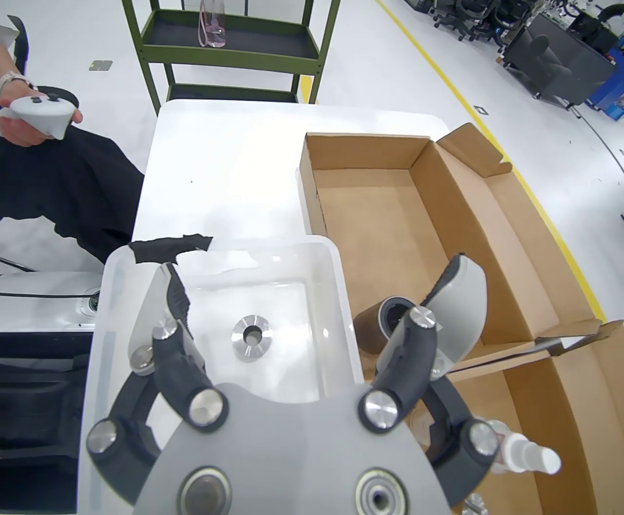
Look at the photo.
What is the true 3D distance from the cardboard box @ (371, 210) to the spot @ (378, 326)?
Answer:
0.199 m.
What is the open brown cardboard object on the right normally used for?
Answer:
It is normally used for packing, storing or shipping goods.
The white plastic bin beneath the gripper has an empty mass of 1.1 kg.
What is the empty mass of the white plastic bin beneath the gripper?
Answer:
1.1 kg
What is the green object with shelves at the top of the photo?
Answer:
A utility cart
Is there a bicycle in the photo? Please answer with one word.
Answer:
No
